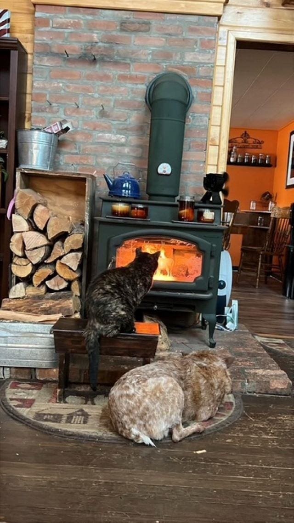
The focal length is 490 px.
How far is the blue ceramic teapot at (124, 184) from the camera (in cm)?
323.8
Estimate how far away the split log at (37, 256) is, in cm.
324.4
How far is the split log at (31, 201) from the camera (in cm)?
328.9
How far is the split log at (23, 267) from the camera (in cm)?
326.6
